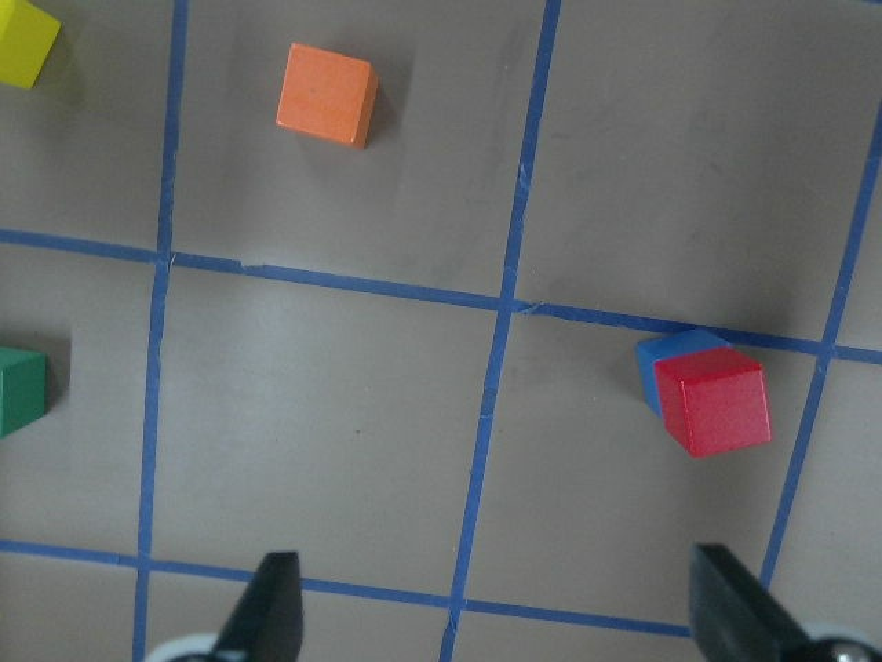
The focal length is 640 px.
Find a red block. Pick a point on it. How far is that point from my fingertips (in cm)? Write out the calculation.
Where the fingertips would meet: pixel (490, 562), depth ≈ 16.0 cm
Red block: pixel (711, 392), depth ≈ 37.3 cm
Ahead = object depth - fingertip depth = 37.3 - 16.0 = 21.3 cm
Right of the fingertips ≈ 14.4 cm
Down from the fingertips ≈ -2.2 cm
Total distance = sqrt(ahead^2 + right^2 + down^2) = sqrt(21.3^2 + 14.4^2 + (-2.2)^2) = 25.8 cm
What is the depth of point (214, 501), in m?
0.49
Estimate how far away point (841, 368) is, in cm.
46.9
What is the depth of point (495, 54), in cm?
42.9
